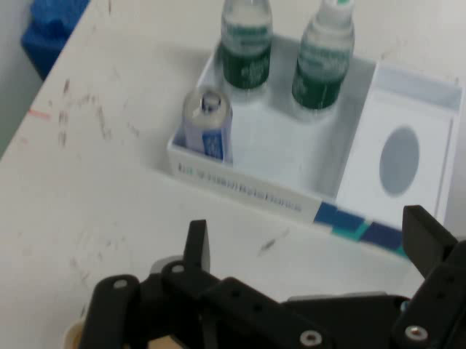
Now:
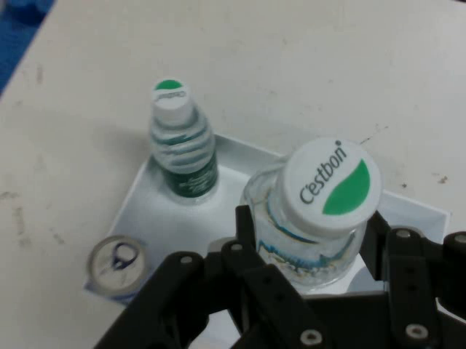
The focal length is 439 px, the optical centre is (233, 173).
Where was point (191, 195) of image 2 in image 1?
[249, 86]
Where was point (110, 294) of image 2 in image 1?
[202, 128]
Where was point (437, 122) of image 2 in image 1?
[448, 40]
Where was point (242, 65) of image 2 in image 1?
out of view
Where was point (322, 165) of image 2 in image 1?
out of view
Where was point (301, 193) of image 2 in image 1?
out of view
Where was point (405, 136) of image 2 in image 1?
[422, 50]
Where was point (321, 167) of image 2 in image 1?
out of view
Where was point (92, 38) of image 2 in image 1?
out of view
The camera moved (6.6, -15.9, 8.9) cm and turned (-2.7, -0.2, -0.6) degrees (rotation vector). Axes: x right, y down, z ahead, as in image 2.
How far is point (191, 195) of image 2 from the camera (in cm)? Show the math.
Match in image 1: (249, 86)
Lens distortion: small
With the camera's turn undone = (249, 86) rotated by (2.7, 0.2, 0.6) degrees = (252, 64)
Parallax in y = 64 - 195 = -131 px
Pixels from centre = 64 - 173 = -109 px
Depth = (focal length · move down - pixels from centre · move ahead) / parallax = (439 · (-15.9) - (-109) · 8.9) / (-131) = (-6980.1 - (-970.1)) / (-131) = -6010 / (-131) = 45.9 cm
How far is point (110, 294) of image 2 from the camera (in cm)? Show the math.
Match in image 1: (202, 128)
Lens distortion: small
With the camera's turn undone = (202, 128) rotated by (2.7, 0.2, 0.6) degrees = (204, 107)
Parallax in y = 107 - 294 = -187 px
Pixels from centre = 107 - 173 = -66 px
Depth = (focal length · move down - pixels from centre · move ahead) / parallax = (439 · (-15.9) - (-66) · 8.9) / (-187) = (-6980.1 - (-587.4)) / (-187) = -6392.7 / (-187) = 34.2 cm
